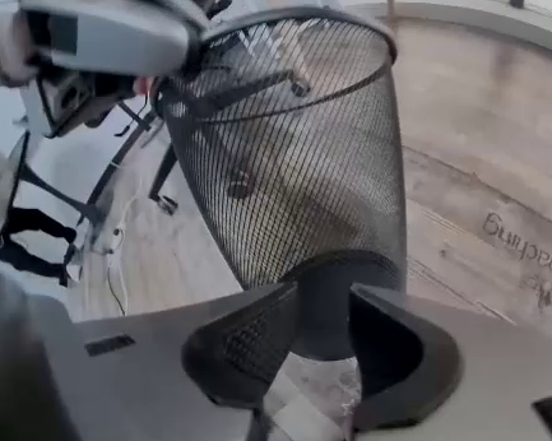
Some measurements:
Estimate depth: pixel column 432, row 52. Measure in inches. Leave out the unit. 14.0
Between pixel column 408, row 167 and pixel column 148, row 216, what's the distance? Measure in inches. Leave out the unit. 37.7
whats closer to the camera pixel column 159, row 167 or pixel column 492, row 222 pixel column 492, row 222
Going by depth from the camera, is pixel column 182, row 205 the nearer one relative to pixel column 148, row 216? yes
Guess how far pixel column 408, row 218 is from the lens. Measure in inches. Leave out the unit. 11.3
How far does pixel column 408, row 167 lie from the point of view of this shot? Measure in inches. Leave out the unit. 12.3
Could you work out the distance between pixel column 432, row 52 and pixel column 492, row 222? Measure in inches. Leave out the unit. 24.1
